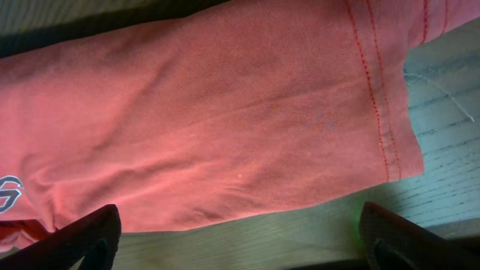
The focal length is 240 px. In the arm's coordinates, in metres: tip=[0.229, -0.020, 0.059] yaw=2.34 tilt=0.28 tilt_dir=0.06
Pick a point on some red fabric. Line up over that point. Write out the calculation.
Red fabric: at (217, 116)
Going straight down, the gripper lands at: (257, 132)
Error right in the image ≈ -0.022 m
Error up in the image ≈ 0.009 m
Image right, in the arm's axes = (cos(yaw), sin(yaw)) = (cos(2.34), sin(2.34)) = (-0.696, 0.718)
Image up, in the arm's axes = (-sin(yaw), cos(yaw)) = (-0.718, -0.696)
Move = error right × image right + error up × image up = -0.022 × (-0.696, 0.718) + 0.009 × (-0.718, -0.696) = (0.009, -0.022) m
Goal = tip + move = (0.229, -0.020) + (0.009, -0.022) = (0.238, -0.042) m
Length of the move = √(0.009² + (-0.022)²) = 0.024 m
Lined up to begin with (within 0.02 m)? 0.024 ≥ 0.02, so no
